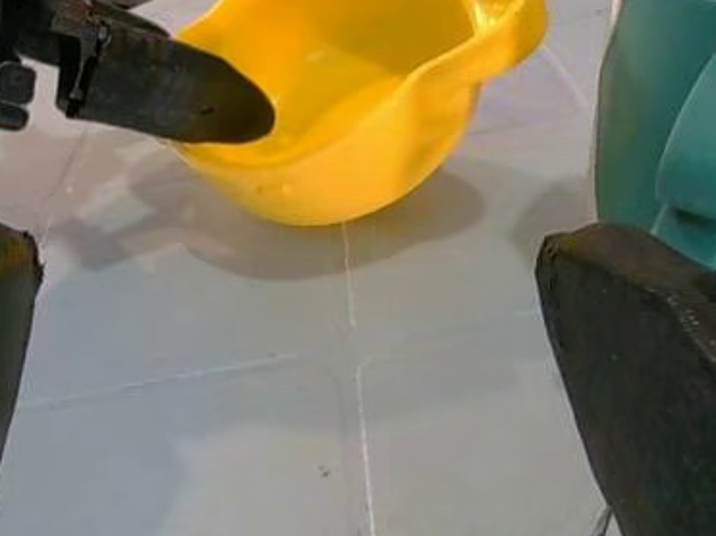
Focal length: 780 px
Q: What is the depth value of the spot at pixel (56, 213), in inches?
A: 11.4 in
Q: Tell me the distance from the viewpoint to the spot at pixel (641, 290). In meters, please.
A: 0.078 m
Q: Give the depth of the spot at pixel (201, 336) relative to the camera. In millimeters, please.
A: 231 mm
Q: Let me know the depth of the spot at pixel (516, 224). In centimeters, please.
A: 27.0 cm
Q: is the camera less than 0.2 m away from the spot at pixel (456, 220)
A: No
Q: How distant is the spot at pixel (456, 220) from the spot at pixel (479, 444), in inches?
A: 3.8 in
